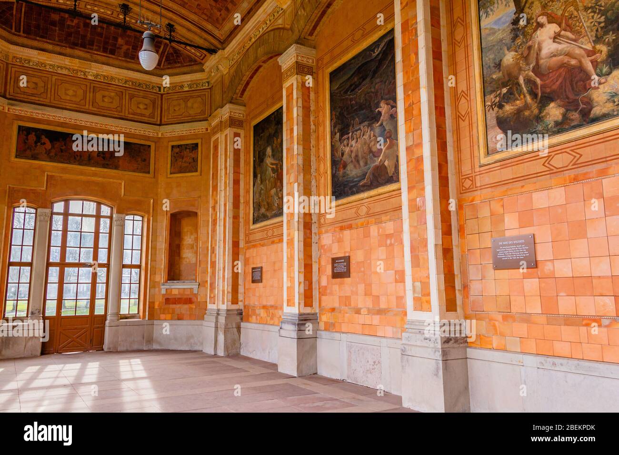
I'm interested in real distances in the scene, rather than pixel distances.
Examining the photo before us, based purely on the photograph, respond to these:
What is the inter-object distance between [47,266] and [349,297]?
9.54 m

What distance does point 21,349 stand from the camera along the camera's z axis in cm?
1243

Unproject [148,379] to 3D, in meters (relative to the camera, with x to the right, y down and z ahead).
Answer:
(-3.17, 2.99, 8.96)

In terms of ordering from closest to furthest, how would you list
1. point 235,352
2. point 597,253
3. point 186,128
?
point 597,253
point 235,352
point 186,128

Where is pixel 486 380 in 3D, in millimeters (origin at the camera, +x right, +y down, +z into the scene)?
(2319, 2007, 5957)

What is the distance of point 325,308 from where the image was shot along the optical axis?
9.50 meters

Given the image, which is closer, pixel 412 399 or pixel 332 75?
pixel 412 399

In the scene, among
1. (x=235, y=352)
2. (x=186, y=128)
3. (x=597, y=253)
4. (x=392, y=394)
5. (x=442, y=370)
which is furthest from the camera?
(x=186, y=128)

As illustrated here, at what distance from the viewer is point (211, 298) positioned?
13.7 meters

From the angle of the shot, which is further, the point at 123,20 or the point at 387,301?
the point at 123,20

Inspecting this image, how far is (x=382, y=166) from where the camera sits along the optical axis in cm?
826

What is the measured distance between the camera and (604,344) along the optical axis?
15.9 feet

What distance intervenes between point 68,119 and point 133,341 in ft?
23.3

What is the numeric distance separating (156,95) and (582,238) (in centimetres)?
1397

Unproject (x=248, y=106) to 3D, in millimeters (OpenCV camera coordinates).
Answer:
(-1850, -3665, 13742)

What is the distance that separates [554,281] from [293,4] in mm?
8534

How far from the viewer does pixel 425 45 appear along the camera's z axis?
6.81 m

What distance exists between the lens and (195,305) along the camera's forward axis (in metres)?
14.4

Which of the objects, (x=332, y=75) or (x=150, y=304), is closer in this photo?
(x=332, y=75)

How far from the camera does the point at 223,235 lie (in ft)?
44.5

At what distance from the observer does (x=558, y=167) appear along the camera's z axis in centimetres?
545

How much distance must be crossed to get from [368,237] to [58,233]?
32.9 ft
